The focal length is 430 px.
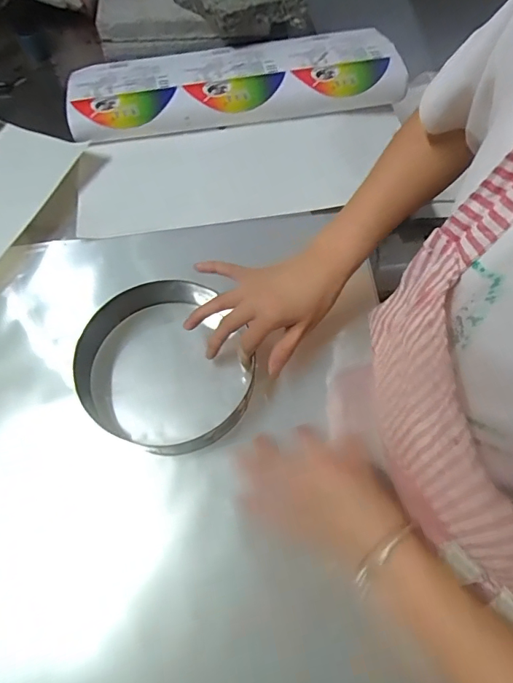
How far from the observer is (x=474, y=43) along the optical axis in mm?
331

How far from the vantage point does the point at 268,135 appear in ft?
2.140

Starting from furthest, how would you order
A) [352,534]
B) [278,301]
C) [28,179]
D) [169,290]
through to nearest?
[28,179], [169,290], [278,301], [352,534]

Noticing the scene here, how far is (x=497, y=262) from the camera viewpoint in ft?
0.735

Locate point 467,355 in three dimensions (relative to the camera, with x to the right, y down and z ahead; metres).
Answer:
(0.119, 0.008, 0.244)

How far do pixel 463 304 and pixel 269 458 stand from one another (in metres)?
0.238

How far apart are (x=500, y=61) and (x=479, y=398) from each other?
0.207 metres

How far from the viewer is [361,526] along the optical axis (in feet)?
1.143

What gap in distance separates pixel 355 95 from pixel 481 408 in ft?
1.869

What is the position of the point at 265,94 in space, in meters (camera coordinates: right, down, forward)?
(0.013, -0.357, 0.623)

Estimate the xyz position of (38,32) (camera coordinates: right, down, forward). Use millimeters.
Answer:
(-357, -506, 706)

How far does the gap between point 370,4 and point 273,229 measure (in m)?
0.611

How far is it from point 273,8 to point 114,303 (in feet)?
1.691

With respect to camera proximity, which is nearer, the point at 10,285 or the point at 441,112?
the point at 441,112

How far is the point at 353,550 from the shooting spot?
0.352m

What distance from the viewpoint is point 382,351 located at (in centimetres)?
36.9

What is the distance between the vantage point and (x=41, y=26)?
2.369 ft

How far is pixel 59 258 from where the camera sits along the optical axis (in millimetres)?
549

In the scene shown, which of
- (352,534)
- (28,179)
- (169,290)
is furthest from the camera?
(28,179)

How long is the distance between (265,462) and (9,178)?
52.3cm

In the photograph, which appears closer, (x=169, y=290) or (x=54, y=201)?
(x=169, y=290)

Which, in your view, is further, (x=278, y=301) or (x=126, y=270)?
(x=126, y=270)

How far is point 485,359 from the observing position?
0.234 m
